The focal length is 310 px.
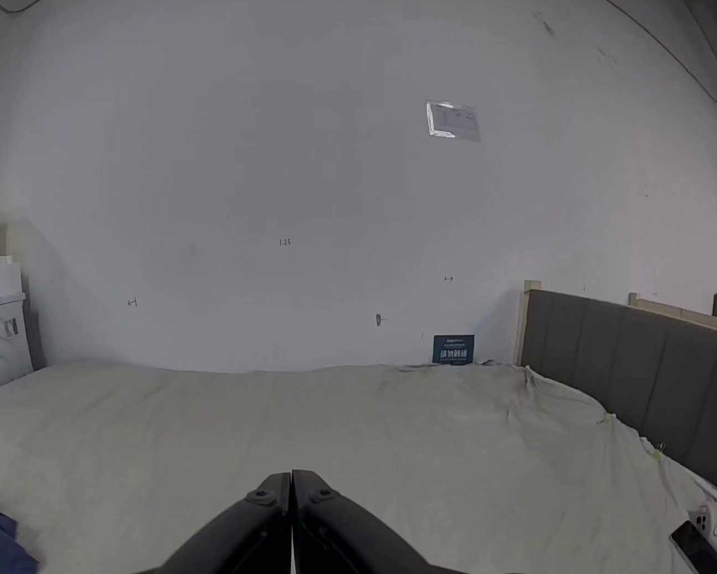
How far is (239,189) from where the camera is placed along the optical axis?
1074 millimetres

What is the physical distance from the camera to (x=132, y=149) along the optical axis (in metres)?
1.001

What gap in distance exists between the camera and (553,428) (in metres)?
0.619

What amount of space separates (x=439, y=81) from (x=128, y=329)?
1655mm

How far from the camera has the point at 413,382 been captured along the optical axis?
951 mm

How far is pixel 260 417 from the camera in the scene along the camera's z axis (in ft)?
2.274

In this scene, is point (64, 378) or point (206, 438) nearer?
point (206, 438)

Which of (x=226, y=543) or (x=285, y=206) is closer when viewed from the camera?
(x=226, y=543)

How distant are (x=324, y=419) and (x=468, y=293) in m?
0.775

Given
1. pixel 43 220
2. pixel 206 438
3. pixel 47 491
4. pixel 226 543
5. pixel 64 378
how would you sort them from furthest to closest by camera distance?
pixel 43 220 → pixel 64 378 → pixel 206 438 → pixel 47 491 → pixel 226 543

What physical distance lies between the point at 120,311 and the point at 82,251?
346 millimetres

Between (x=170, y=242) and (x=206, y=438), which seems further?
(x=170, y=242)

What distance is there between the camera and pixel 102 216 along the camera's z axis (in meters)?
0.999

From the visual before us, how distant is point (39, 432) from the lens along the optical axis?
0.413 m

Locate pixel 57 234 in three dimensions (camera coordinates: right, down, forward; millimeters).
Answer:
(-1332, -314, 966)

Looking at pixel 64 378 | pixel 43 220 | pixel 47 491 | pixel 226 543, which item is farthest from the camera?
pixel 43 220

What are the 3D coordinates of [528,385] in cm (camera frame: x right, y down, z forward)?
(54.7, 28.2, 87.6)

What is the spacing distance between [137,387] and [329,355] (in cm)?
69.7

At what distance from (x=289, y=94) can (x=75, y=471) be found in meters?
1.346

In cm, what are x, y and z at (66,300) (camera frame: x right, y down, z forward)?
(-129.3, 0.4, 98.9)

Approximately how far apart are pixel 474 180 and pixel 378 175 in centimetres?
39.0

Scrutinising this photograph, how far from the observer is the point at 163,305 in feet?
3.470

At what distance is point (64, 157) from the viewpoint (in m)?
0.945
